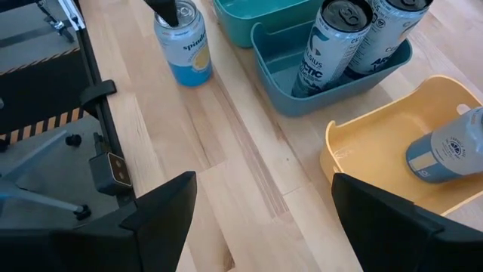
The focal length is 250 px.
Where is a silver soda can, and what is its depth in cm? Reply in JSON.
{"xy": [344, 15], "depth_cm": 25.3}
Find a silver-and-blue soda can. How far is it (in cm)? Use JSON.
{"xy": [183, 40], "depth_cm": 30.6}
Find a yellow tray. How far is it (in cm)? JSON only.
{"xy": [367, 143], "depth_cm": 36.3}
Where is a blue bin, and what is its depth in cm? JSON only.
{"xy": [279, 46], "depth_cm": 40.9}
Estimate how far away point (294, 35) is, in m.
0.400
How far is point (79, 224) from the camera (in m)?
1.111
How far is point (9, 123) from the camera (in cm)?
135.1
